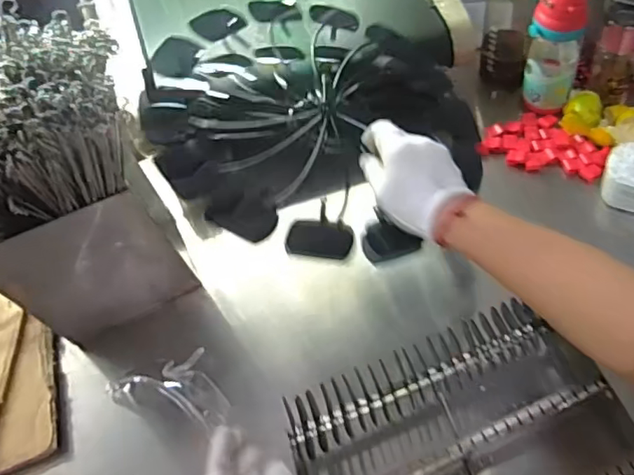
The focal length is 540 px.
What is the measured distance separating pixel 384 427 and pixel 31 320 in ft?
1.403

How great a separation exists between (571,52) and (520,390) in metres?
0.478

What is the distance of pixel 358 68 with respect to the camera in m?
0.670

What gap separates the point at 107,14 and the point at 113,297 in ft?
1.278

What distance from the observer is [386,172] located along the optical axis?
0.481 metres

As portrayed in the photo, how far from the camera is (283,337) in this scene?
67.3cm

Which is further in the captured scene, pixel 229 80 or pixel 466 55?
pixel 466 55

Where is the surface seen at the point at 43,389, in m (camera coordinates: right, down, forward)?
(-0.285, 0.164, 0.684)

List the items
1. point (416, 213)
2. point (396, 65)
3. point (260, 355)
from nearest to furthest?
point (416, 213), point (260, 355), point (396, 65)

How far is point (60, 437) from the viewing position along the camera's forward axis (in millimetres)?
661

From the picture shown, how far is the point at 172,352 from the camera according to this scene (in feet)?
2.328

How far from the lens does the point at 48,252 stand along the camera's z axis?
72.3 centimetres

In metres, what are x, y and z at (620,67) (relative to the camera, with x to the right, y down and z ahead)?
(0.432, -0.243, 0.688)

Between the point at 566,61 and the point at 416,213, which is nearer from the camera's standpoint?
the point at 416,213

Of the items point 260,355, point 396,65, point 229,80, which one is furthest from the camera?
point 396,65

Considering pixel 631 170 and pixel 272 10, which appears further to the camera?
pixel 272 10

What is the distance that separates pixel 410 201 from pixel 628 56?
47.0cm

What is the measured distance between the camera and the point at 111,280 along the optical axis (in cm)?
72.7

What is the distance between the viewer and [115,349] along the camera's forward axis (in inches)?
28.20

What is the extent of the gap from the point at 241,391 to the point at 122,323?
0.173 m

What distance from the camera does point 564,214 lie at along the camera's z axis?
2.399ft

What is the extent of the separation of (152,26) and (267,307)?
421 millimetres

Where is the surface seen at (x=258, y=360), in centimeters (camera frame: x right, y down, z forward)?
(-5.9, 14.3, 67.1)
